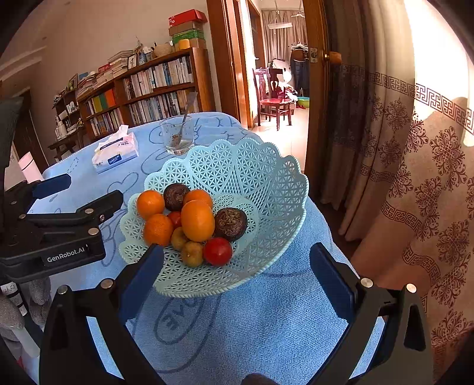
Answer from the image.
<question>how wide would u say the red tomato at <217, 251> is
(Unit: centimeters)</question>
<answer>about 2.9 centimeters</answer>
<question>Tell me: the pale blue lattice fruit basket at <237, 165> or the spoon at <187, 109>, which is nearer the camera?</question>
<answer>the pale blue lattice fruit basket</answer>
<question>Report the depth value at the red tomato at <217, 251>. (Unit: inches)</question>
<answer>about 6.6 inches</answer>
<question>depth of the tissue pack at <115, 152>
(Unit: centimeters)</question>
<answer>about 37.2 centimeters</answer>
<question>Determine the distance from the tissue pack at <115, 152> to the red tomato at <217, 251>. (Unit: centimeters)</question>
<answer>about 37.9 centimeters</answer>
